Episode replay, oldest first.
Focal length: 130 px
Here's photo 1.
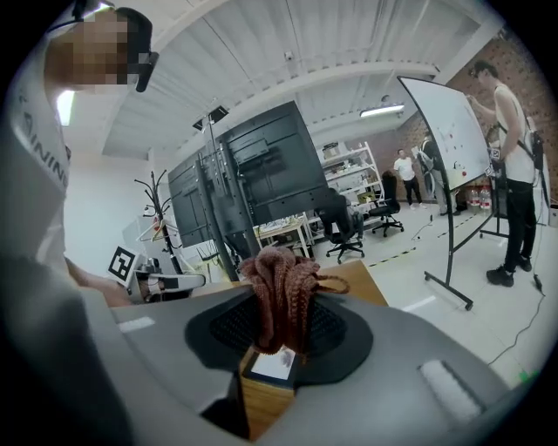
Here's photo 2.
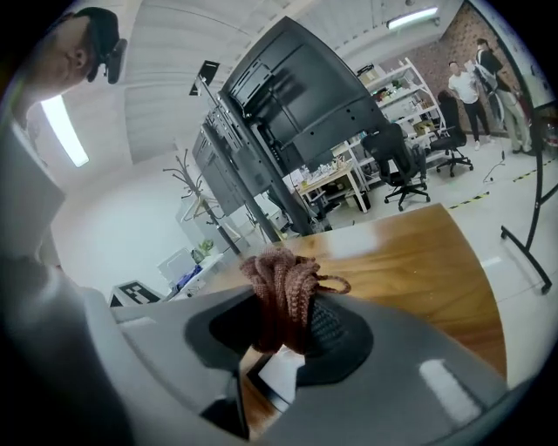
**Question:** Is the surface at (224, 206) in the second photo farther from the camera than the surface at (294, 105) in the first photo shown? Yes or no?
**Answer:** yes

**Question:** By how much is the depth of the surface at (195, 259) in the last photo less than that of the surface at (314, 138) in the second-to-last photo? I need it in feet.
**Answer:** 5 feet

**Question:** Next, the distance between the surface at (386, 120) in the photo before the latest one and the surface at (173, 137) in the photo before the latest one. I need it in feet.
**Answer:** about 16 feet

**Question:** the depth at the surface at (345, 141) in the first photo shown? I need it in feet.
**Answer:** about 10 feet

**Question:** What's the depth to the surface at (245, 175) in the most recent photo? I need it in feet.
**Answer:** about 2 feet

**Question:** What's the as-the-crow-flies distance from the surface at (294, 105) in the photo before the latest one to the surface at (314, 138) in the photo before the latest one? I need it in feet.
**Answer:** about 9 feet

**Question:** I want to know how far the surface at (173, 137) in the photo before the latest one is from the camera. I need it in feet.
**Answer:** about 6 feet

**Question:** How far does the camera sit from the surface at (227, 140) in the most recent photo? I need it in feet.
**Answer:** about 2 feet

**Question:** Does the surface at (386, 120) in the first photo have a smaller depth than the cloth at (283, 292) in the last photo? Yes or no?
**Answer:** no

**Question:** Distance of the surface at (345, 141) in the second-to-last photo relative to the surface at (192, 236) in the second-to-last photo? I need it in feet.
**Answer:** about 13 feet

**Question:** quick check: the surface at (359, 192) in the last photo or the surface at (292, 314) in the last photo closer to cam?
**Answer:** the surface at (292, 314) in the last photo

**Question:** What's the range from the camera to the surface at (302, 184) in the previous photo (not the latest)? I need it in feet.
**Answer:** about 2 feet

